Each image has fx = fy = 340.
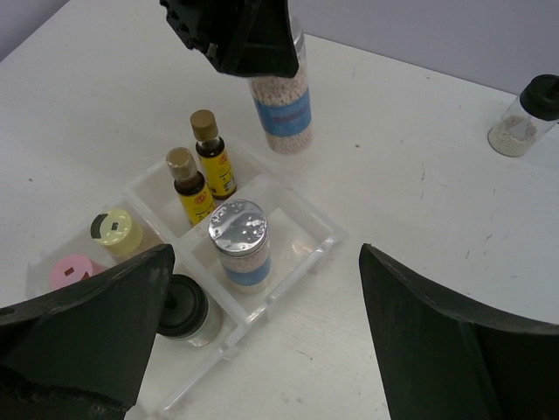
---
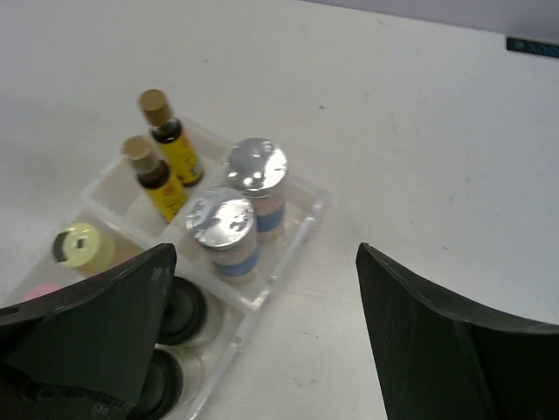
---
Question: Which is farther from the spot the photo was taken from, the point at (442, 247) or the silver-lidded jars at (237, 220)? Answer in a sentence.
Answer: Comparing how far the point at (442, 247) and the silver-lidded jars at (237, 220) are from the camera, the farther is the point at (442, 247).

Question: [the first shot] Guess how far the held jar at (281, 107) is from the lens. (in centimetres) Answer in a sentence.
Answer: The camera is separated from the held jar at (281, 107) by 33.0 cm.

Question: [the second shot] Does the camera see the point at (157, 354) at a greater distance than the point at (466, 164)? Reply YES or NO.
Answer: NO.

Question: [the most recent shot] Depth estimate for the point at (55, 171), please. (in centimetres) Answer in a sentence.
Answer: The z-distance from the camera to the point at (55, 171) is 48.9 cm.

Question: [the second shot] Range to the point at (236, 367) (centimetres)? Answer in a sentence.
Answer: In camera coordinates, the point at (236, 367) has a depth of 39.4 cm.

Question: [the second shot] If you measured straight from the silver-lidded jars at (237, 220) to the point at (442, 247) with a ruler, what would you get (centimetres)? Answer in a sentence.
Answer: The Euclidean distance from the silver-lidded jars at (237, 220) to the point at (442, 247) measures 29.1 cm.

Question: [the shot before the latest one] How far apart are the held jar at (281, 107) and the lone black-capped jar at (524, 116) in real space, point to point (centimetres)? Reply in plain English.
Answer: Straight-line distance, the held jar at (281, 107) to the lone black-capped jar at (524, 116): 37.6 cm.

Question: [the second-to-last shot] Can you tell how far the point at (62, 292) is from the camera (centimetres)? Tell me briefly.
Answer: The point at (62, 292) is at a depth of 9.1 cm.

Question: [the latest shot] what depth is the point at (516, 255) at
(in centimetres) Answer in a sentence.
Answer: The range from the camera to the point at (516, 255) is 43.6 cm.

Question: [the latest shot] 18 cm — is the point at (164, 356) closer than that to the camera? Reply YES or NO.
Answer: NO.

